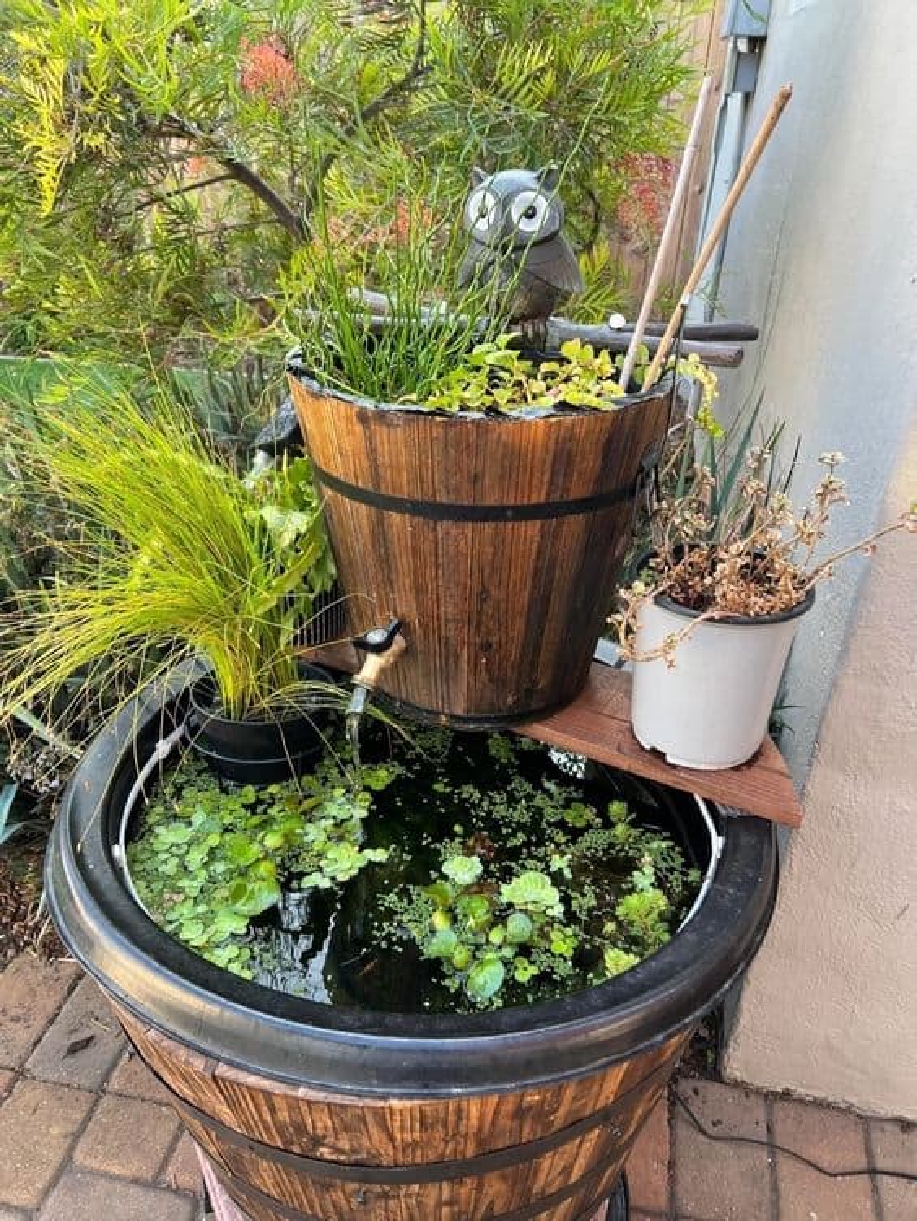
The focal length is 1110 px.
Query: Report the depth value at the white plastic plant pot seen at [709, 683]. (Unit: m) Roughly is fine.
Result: 1.17
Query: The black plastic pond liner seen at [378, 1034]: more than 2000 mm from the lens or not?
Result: No.
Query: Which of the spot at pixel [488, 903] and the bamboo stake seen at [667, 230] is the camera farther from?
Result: spot at pixel [488, 903]
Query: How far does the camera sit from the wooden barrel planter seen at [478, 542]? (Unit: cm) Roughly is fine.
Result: 116
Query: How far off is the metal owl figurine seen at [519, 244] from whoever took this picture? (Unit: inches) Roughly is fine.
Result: 50
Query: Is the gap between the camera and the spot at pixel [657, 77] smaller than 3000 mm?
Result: Yes.
